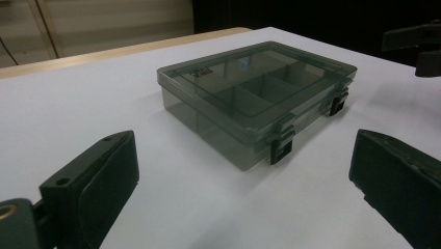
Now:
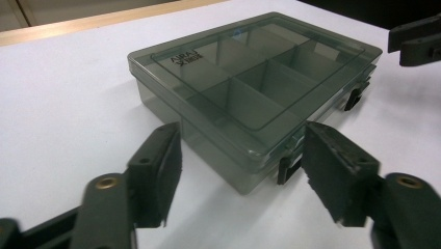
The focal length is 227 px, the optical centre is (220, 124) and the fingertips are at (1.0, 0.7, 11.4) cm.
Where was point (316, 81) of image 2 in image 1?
[299, 88]
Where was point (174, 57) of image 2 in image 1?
[191, 71]
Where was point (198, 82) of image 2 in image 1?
[210, 88]
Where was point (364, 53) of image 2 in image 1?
[341, 70]
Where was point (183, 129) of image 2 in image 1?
[198, 124]
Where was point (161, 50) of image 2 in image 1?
[182, 67]
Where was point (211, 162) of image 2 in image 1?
[219, 148]
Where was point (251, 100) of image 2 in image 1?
[249, 99]
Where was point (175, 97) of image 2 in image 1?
[193, 96]
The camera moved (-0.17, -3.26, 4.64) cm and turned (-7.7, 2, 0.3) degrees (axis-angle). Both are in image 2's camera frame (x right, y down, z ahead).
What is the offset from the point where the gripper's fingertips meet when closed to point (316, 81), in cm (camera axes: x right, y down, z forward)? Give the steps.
Match in image 1: (299, 88)
Lens distortion: small
Corrected for the turn = (299, 88) rotated by (7.7, -2, -0.3) degrees = (292, 56)
Shift in y = 56 - 81 = -25 px
Pixels from centre = 56 - 124 = -68 px
Depth = (focal length · move down - pixels from centre · move ahead) / shift = (227 · (-3.26) - (-68) · 4.64) / (-25) = (-740.02 - (-315.52)) / (-25) = -424.5 / (-25) = 17.0 cm
Right of the camera = (x - centre x) · depth / focal length = (316 - 220) · 17.0 / 227 = 7.2 cm
Down from the camera = (y - centre y) · depth / focal length = (81 - 124) · 17.0 / 227 = -3.2 cm
Offset = (right, down, depth) - fingertips = (7.2, -3.2, 17.0) - (1.0, 0.7, 11.4) = (6.2, -3.9, 5.6) cm
Would the fingertips close on that exact spot? no
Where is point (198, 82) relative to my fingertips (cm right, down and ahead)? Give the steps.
Match in image 1: (210, 88)
Lens distortion: small
Corrected for the turn = (210, 88) rotated by (7.7, -2, -0.3) degrees = (201, 56)
Shift in y = 56 - 82 = -26 px
Pixels from centre = 56 - 124 = -68 px
Depth = (focal length · move down - pixels from centre · move ahead) / shift = (227 · (-3.26) - (-68) · 4.64) / (-26) = (-740.02 - (-315.52)) / (-26) = -424.5 / (-26) = 16.3 cm
Right of the camera = (x - centre x) · depth / focal length = (198 - 220) · 16.3 / 227 = -1.6 cm
Down from the camera = (y - centre y) · depth / focal length = (82 - 124) · 16.3 / 227 = -3.0 cm
Offset = (right, down, depth) - fingertips = (-1.6, -3.0, 16.3) - (1.0, 0.7, 11.4) = (-2.6, -3.7, 4.9) cm
Would the fingertips close on that exact spot? no
